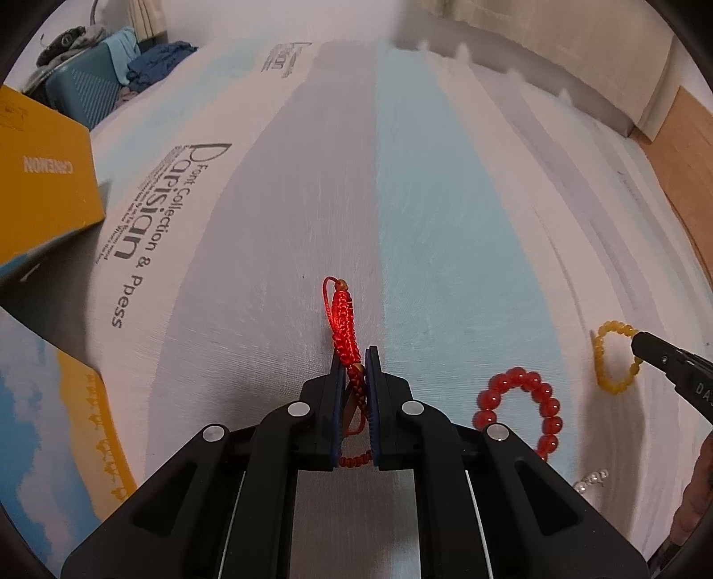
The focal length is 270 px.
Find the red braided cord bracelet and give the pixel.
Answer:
(342, 319)

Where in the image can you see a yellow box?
[40,169]

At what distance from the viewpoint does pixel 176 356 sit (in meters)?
0.14

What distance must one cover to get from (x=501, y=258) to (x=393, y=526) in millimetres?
222

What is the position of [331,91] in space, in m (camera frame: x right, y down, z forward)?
(-0.041, -0.363, 0.395)

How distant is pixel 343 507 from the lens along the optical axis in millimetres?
113

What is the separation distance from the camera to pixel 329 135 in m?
0.30

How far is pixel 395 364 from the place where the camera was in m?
0.16

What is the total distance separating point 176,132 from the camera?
306 millimetres

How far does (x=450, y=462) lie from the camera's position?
0.183ft

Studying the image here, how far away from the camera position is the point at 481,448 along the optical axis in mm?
63

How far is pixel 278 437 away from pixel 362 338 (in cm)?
10.6

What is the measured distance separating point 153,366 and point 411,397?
0.16 meters

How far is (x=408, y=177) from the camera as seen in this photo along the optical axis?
0.26m

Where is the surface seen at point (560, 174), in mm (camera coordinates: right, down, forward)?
(365, -210, 349)

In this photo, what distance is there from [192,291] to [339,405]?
0.14 m

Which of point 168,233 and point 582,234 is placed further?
point 582,234

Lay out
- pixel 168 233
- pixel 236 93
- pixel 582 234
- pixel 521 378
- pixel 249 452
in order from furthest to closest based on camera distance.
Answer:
1. pixel 236 93
2. pixel 582 234
3. pixel 168 233
4. pixel 521 378
5. pixel 249 452
